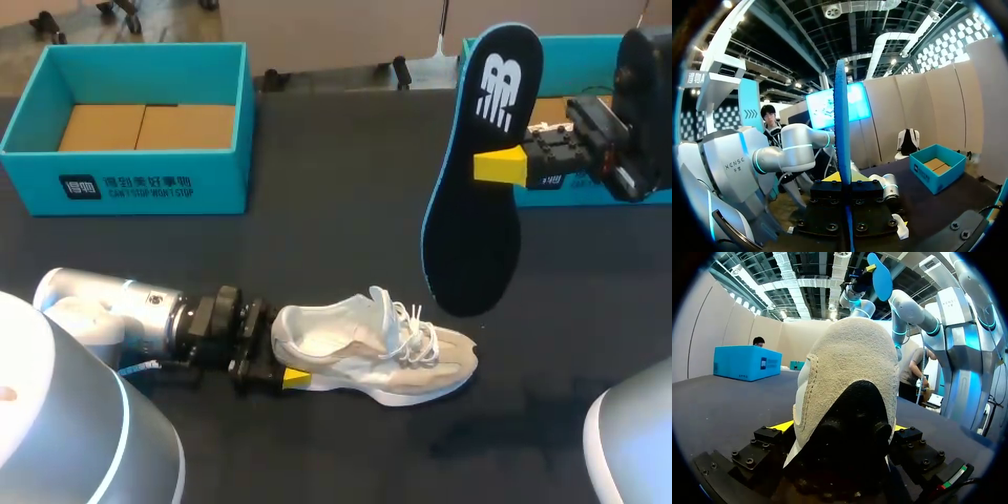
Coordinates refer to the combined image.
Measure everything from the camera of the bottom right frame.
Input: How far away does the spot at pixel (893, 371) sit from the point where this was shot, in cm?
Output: 6.8 centimeters
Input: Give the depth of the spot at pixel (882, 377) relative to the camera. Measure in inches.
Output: 2.5 inches
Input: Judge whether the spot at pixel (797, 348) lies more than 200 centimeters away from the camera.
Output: Yes
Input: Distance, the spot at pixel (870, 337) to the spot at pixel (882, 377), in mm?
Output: 27 millimeters
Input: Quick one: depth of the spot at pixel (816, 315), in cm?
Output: 455.7 centimeters
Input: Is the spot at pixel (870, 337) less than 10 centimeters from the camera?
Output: Yes
